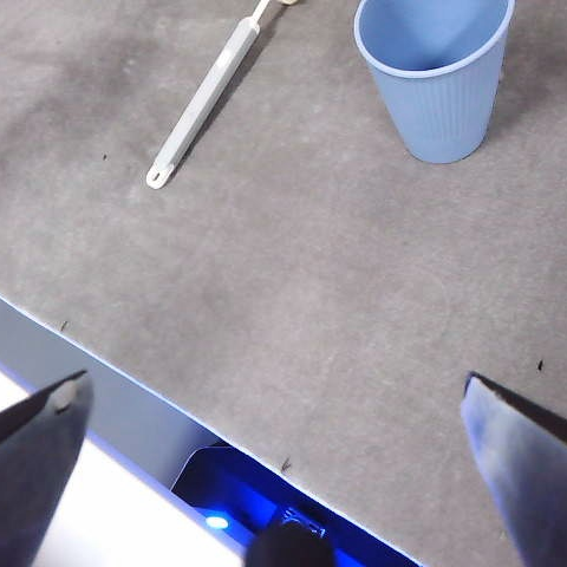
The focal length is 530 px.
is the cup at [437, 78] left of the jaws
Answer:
no
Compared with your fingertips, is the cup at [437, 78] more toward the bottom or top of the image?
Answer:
top
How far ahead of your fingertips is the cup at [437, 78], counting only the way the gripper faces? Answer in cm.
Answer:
17.6
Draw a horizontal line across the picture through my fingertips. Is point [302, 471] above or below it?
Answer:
below
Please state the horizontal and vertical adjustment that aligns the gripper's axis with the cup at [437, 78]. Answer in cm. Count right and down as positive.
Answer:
(8.0, -7.1)
